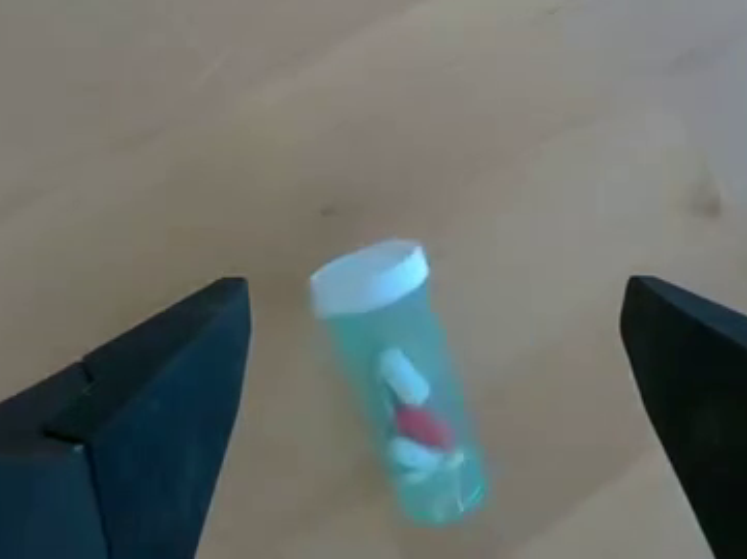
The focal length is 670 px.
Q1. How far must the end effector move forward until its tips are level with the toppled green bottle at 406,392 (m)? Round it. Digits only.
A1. 0.04

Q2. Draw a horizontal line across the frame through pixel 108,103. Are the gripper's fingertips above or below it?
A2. below

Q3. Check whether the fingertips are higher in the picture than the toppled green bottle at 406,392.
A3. yes

